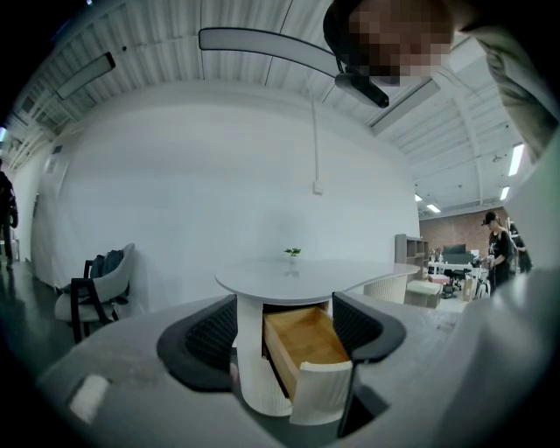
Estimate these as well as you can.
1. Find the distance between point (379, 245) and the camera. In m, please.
The camera sees point (379, 245) at a depth of 1.160 m.
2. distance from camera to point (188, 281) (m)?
Seen from the camera, point (188, 281) lies at a depth of 0.688 m.
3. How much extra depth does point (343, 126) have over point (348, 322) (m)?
Depth-wise, point (343, 126) exceeds point (348, 322) by 1.168 m.
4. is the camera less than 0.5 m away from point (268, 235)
no
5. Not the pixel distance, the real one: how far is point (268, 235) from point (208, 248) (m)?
Going straight from point (268, 235) to point (208, 248) covers 0.388 m.
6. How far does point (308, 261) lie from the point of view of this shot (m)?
The distance between the camera and point (308, 261) comes out to 0.891 m.
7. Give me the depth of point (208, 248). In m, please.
The distance between the lens and point (208, 248) is 0.750 m.
